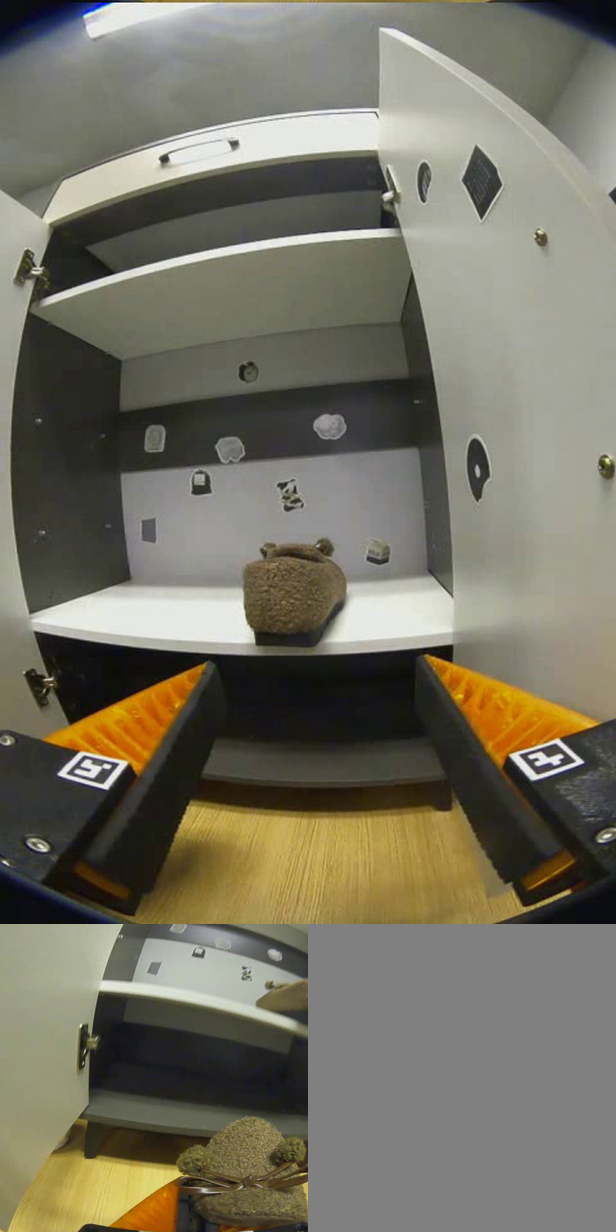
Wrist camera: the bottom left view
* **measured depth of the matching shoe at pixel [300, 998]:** 235 mm.
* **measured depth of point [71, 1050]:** 245 mm.
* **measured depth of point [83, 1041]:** 273 mm.
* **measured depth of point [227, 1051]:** 590 mm.
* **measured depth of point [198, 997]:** 277 mm.
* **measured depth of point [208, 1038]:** 577 mm.
